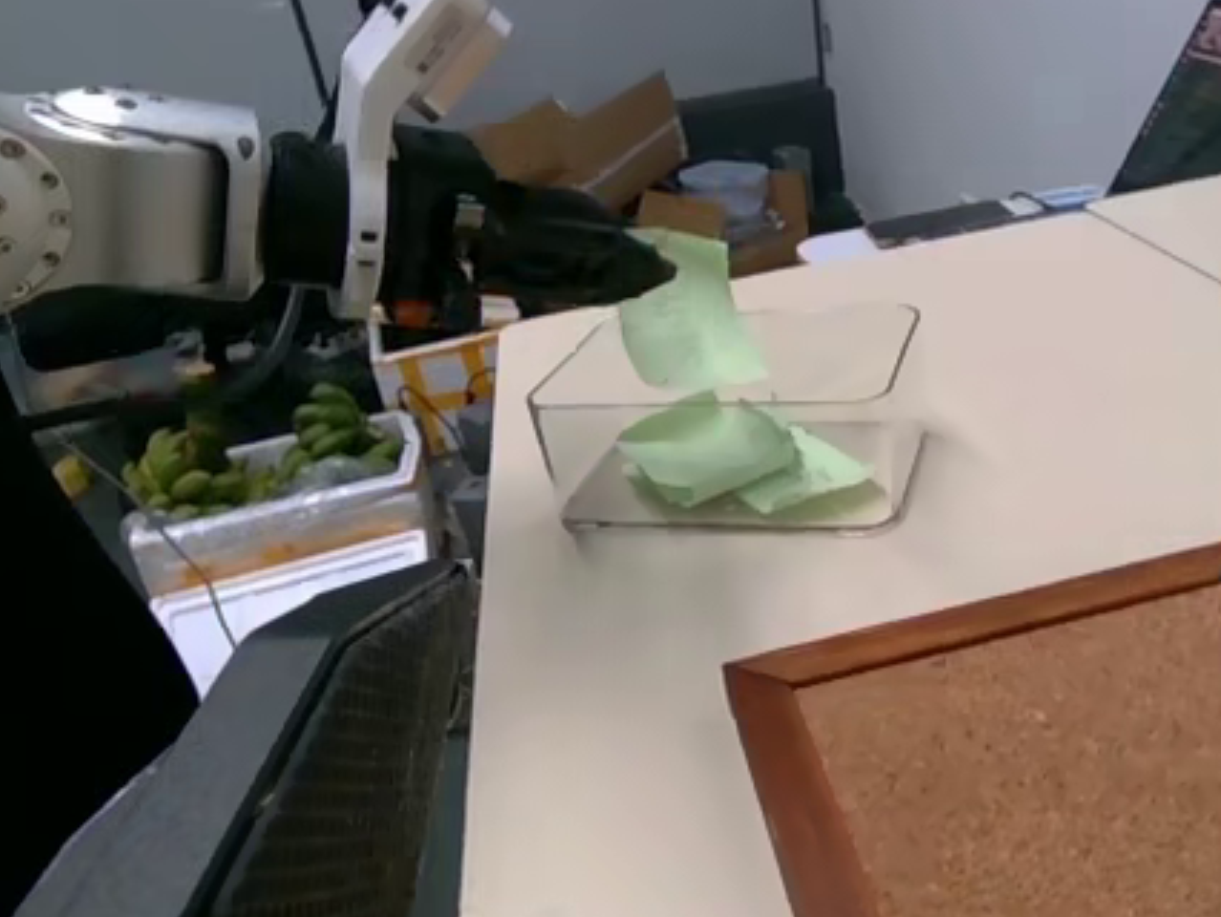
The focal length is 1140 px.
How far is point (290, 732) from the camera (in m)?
0.07
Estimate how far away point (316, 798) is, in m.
0.07
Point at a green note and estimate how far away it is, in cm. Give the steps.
Position in the image: (686, 333)
Edges: (620, 319), (733, 300)
Span in the image = √((733 − 620)² + (319 − 300)²) = 115 px
Real span ≈ 4.9 cm
Depth = focal length × real span / span in the image = 1140 × 4.9 / 115 = 48.6 cm
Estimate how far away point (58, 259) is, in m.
0.32
